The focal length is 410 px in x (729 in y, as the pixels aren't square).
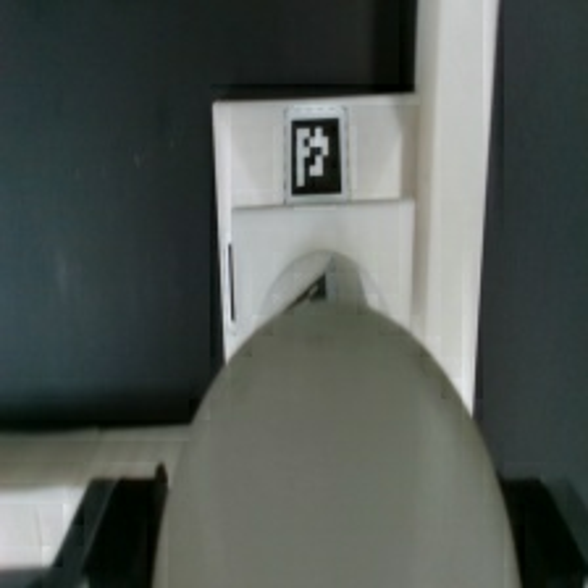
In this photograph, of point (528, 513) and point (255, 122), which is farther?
point (255, 122)

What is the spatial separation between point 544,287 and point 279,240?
139mm

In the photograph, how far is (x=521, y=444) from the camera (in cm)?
20.8

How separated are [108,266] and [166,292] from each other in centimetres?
2.7

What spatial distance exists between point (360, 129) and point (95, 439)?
149 millimetres

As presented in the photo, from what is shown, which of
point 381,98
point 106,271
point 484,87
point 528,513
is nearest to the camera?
point 528,513

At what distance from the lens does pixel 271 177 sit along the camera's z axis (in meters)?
0.169

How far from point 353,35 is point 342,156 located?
0.104 ft

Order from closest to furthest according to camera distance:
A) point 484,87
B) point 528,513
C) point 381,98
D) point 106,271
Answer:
1. point 528,513
2. point 484,87
3. point 381,98
4. point 106,271

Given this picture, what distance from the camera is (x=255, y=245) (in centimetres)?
12.7

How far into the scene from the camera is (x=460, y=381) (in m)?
0.171

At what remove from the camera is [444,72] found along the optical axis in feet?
0.489

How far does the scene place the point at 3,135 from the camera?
182 mm

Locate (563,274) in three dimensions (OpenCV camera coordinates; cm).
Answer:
(12.3, -0.4, 19.4)

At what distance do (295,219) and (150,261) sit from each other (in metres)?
0.094

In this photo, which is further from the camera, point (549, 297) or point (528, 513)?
point (549, 297)

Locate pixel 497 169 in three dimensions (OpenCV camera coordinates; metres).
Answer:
(0.089, -0.030, 0.186)

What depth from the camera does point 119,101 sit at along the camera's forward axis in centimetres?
18.0

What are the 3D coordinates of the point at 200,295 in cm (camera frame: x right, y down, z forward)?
(-4.6, 0.2, 19.5)

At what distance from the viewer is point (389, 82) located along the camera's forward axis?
17.9cm

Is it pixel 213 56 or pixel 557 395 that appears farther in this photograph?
pixel 557 395

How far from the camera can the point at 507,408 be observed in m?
0.205

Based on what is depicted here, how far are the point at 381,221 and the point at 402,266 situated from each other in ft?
0.034
